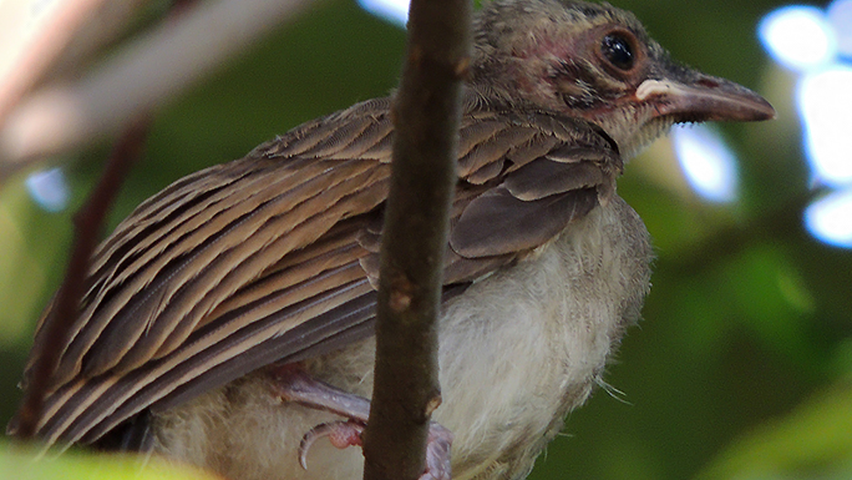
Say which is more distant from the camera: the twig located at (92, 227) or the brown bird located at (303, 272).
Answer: The brown bird.
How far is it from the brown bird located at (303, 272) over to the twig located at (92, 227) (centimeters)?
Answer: 7.3 centimeters.
